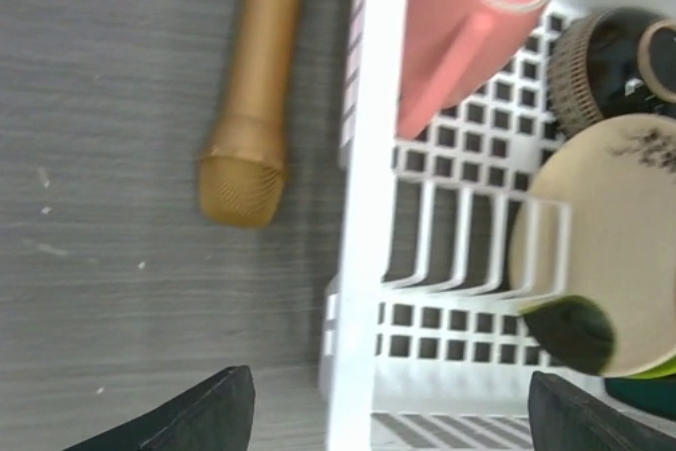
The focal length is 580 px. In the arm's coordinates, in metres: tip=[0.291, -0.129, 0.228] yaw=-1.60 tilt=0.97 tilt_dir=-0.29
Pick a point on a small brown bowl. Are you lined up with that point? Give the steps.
Small brown bowl: pixel (623, 63)
Going straight down, the gripper lands at: (265, 358)
Error right in the picture ≈ 0.213 m
Error up in the picture ≈ 0.188 m
Picture right, in the arm's axes = (cos(yaw), sin(yaw)) = (cos(-1.60), sin(-1.60)) = (-0.029, -1.000)
Picture up, in the arm's axes = (-sin(yaw), cos(yaw)) = (1.000, -0.029)
Move = error right * picture right + error up * picture up = 0.213 * (-0.029, -1.000) + 0.188 * (1.000, -0.029) = (0.182, -0.218) m
Target = tip + move = (0.291, -0.129) + (0.182, -0.218) = (0.473, -0.347) m
Length of the move = sqrt(0.182^2 + (-0.218)^2) = 0.284 m
Lined up (within 0.02 m)? 0.284 >= 0.02, so no
